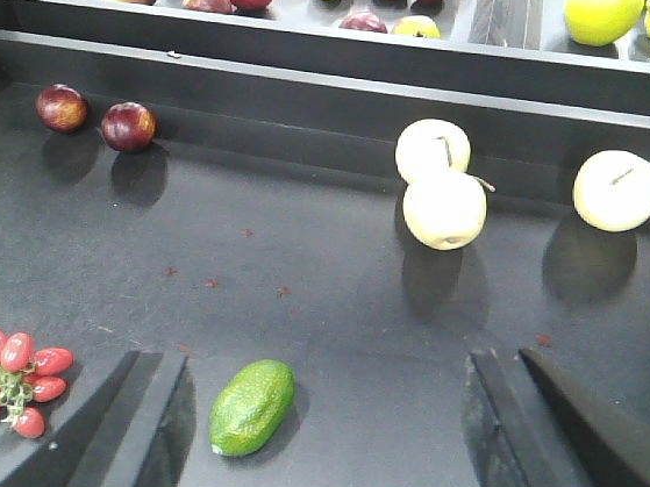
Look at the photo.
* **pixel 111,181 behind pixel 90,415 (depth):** 0.610 metres.
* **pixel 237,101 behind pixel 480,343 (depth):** 0.247 metres.
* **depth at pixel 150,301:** 0.573 metres.
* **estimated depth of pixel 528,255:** 0.606 metres.
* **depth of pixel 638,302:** 0.559 metres.
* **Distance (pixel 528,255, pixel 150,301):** 0.391 metres.
